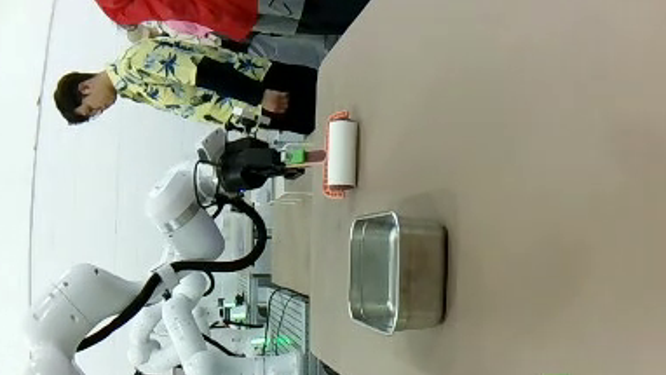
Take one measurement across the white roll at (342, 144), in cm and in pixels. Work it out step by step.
Physical size ≈ 10.0 cm
Opposite edges: (341, 186), (343, 121)
Apparent size = sqrt((343 - 341)^2 + (186 - 121)^2) = 65 px
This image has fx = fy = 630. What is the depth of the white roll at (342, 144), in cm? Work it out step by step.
Distance = focal length * physical size / apparent size = 630 * 10.0 / 65 = 96.9 cm
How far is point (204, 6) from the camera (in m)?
2.883
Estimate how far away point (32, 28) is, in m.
4.333
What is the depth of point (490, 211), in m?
0.554
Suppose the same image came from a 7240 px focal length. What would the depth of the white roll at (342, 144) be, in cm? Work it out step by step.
Distance = focal length * physical size / apparent size = 7240 * 10.0 / 65 = 1113.8 cm
